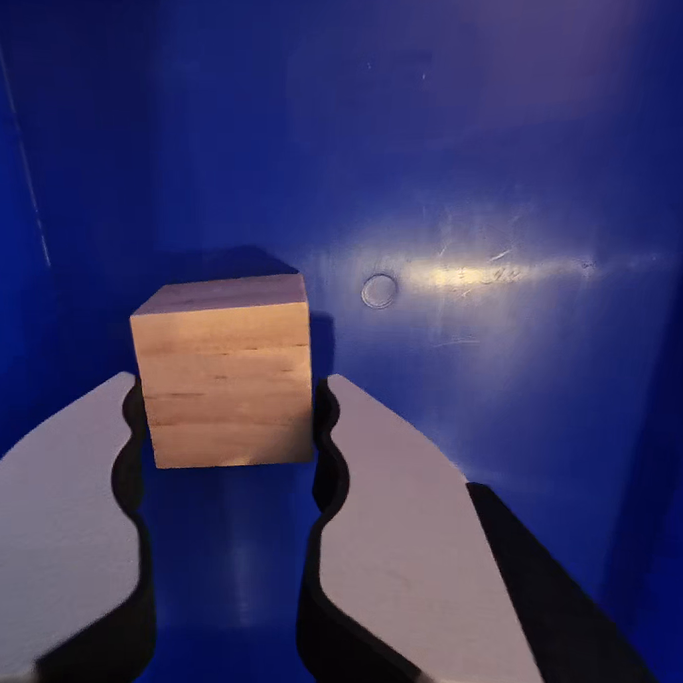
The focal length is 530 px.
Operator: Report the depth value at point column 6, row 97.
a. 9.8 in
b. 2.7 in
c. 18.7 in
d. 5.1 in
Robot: d
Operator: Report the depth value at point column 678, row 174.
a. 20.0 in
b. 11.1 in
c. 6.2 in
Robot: c
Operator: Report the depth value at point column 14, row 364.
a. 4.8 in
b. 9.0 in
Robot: a
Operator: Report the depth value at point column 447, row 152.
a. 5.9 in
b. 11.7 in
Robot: a
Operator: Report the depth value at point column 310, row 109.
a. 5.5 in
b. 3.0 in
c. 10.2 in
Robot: a
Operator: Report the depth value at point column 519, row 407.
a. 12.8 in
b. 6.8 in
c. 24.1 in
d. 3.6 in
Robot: b
